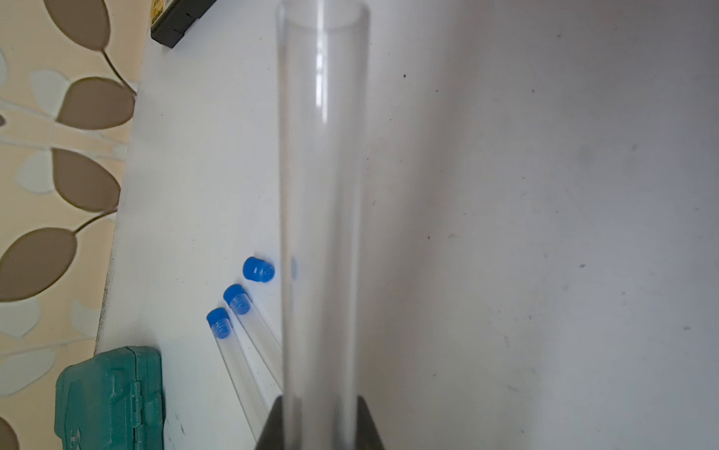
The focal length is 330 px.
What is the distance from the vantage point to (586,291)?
135mm

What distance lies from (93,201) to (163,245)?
0.205 metres

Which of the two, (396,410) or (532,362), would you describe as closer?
(532,362)

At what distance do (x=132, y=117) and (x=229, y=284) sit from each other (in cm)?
36.6

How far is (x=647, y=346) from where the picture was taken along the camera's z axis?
12.5 centimetres

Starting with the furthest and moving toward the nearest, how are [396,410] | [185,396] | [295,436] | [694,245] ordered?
[185,396] > [396,410] > [694,245] > [295,436]

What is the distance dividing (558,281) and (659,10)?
97 millimetres

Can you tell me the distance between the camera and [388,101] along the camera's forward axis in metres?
0.193

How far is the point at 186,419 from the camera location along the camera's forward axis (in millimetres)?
282

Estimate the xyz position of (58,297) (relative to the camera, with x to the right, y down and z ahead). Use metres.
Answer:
(-0.433, 0.098, 0.422)

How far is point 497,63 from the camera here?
0.162 m

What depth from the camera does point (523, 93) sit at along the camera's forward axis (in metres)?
0.154

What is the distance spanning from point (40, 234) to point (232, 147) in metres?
0.349

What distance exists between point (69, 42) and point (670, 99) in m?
0.586

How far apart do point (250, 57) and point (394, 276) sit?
22.2cm

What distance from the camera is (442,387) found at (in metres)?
0.161

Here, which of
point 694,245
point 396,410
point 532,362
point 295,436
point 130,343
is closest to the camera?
point 295,436

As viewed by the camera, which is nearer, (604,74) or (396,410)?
(604,74)

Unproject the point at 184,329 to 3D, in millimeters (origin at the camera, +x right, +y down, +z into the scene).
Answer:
(-170, 94, 299)

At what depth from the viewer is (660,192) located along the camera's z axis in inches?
4.99

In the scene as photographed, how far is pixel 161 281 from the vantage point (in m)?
0.336

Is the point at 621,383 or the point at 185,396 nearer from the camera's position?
the point at 621,383

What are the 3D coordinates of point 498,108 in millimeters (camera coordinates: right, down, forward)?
(62, -49, 159)
